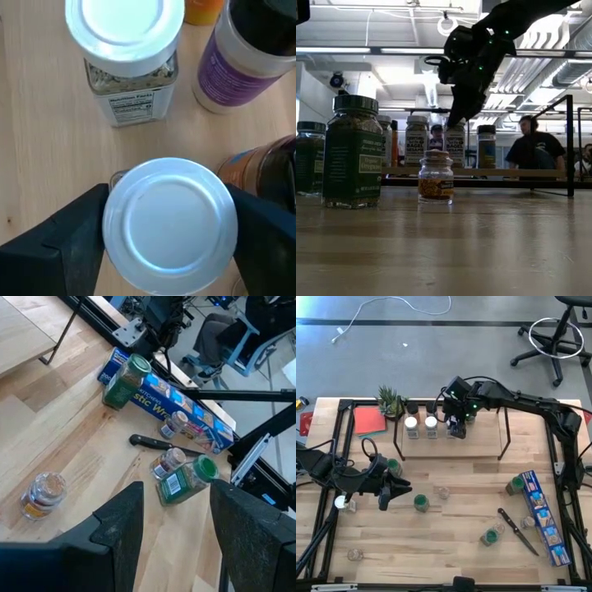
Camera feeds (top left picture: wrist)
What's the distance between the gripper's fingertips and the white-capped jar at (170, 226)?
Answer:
0.028 m.
